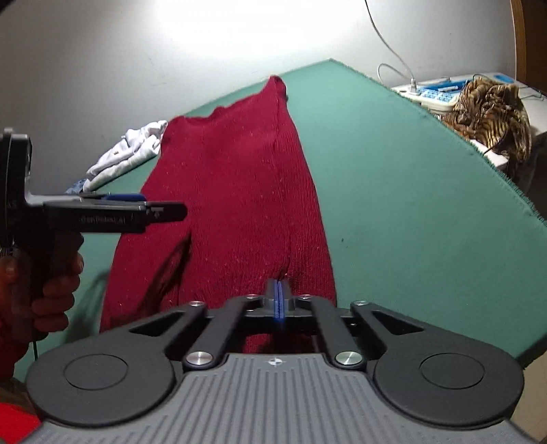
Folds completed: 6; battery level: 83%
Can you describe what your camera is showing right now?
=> A dark red garment is spread out on a green tabletop, with a black gripper in the foreground, a hand holding a black device on the left, and a white cloth and other items further back.
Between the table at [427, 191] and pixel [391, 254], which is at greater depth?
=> table at [427, 191]
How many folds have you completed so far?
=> I have completed 6 folds so far.
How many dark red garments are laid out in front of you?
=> One
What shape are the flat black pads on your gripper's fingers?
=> Rounded, like ovals
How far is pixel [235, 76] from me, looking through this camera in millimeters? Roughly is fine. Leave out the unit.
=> 603
